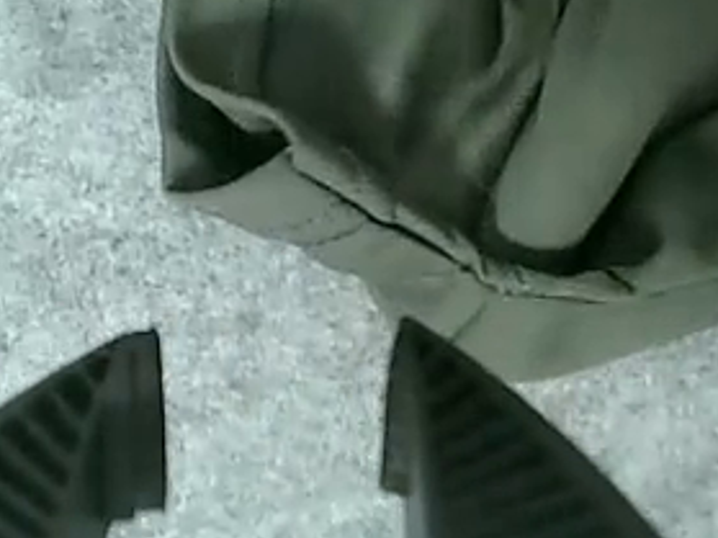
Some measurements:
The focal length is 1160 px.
camera to the spot at (50, 129) distance pls
Roughly 214 mm.
Find the distance between the spot at (117, 109) and the camera.
Roughly 212 mm.
What's the as-the-crow-flies distance from the spot at (91, 132) to the spot at (528, 536)?
Roughly 138 mm.
Tell me if the spot at (634, 428) is nearer to the camera than 300 mm.
Yes.
